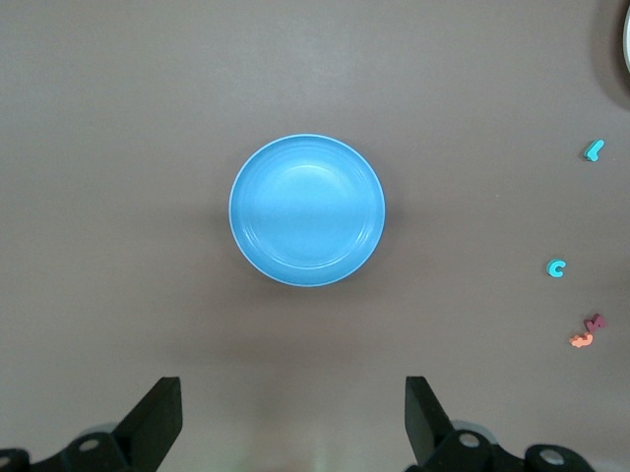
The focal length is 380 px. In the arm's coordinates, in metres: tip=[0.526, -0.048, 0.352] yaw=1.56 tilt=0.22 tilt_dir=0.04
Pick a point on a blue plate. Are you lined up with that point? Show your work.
Blue plate: pixel (307, 201)
Going straight down, the gripper lands at: (306, 207)
Error right in the image: about 0.001 m
Error up in the image: about 0.009 m
Image right, in the arm's axes = (cos(yaw), sin(yaw)) = (cos(1.56), sin(1.56)) = (0.011, 1.000)
Image up, in the arm's axes = (-sin(yaw), cos(yaw)) = (-1.000, 0.011)
Move = error right * image right + error up * image up = 0.001 * (0.011, 1.000) + 0.009 * (-1.000, 0.011) = (-0.009, 0.001) m
Goal = tip + move = (0.526, -0.048) + (-0.009, 0.001) = (0.517, -0.047) m
Distance to move = sqrt((-0.009)^2 + 0.001^2) = 0.009 m
Lined up (within 0.02 m)? 0.009 < 0.02, so yes
